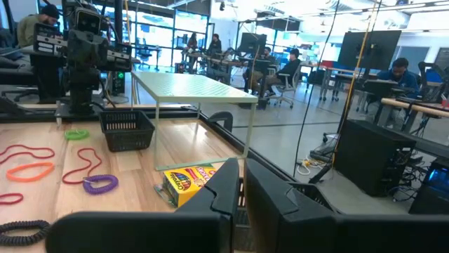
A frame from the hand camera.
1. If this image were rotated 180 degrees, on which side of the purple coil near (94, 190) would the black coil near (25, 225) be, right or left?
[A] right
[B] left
A
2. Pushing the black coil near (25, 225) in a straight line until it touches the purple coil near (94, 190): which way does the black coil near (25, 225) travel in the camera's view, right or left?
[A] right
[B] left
A
